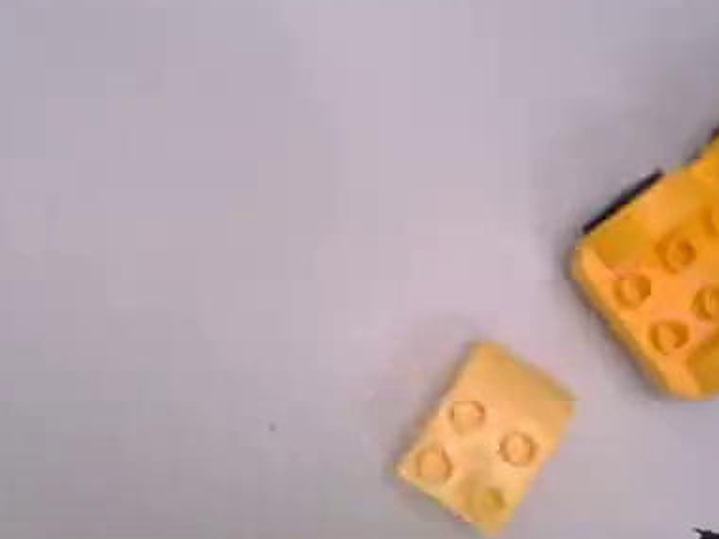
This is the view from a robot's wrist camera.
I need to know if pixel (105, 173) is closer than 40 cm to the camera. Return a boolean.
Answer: true
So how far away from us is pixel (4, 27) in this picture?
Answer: 23.7 cm
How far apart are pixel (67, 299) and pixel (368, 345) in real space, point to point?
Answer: 9.0 cm
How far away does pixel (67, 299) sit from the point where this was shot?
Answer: 22.0 cm
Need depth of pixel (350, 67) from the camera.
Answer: 23.5 cm
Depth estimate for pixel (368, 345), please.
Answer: 21.8 cm
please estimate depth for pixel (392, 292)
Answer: 22.1 cm
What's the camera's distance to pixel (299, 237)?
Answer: 22.4 cm
